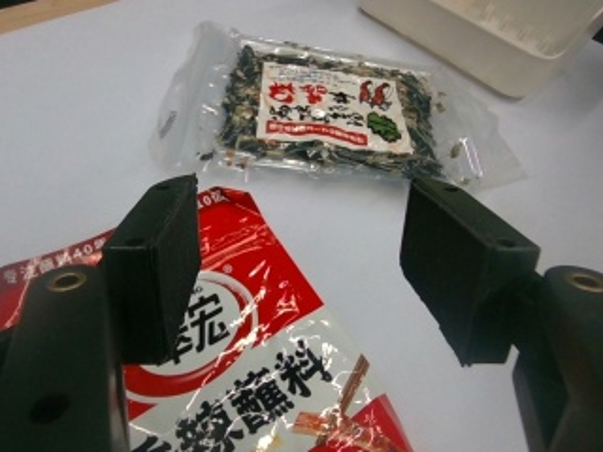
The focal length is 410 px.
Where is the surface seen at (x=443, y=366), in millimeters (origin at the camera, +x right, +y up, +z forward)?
(81, -80, 238)

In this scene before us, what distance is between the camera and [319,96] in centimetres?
33.5

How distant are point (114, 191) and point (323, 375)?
17.7 cm

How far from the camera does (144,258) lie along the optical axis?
7.1 centimetres

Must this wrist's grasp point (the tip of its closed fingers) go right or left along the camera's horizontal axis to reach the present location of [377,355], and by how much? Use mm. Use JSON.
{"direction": "right", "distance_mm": 45}

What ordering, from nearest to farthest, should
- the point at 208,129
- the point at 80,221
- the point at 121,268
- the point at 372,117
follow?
1. the point at 121,268
2. the point at 80,221
3. the point at 208,129
4. the point at 372,117

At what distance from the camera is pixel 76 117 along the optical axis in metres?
0.298

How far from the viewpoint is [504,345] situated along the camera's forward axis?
0.085m

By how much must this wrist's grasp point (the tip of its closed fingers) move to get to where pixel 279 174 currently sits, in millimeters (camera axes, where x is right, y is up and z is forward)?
(-14, 33, 192)

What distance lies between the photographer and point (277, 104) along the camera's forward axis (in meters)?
0.322

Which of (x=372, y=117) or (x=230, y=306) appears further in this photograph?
(x=372, y=117)

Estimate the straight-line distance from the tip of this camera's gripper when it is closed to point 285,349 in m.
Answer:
0.136

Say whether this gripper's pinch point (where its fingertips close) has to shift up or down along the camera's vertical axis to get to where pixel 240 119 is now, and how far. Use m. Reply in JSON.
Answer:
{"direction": "up", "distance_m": 0.076}

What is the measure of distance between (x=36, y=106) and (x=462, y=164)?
1.079 feet

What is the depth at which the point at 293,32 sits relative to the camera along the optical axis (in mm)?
420

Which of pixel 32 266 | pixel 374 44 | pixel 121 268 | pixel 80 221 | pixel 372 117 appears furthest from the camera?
pixel 374 44

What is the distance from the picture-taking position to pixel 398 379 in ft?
0.751

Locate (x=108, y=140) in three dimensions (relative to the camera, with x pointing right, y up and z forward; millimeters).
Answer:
(-141, 63, 290)

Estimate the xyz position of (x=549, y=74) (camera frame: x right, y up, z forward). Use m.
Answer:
(0.231, 0.142, 0.394)

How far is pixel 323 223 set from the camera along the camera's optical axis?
0.282 m

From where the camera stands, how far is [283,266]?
0.253m

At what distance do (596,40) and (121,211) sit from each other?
62.4 cm

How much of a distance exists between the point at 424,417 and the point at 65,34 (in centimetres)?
41.4

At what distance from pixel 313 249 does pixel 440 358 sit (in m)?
0.098

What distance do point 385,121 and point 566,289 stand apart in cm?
27.6

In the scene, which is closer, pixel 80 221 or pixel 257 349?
pixel 257 349

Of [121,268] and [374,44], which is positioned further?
[374,44]
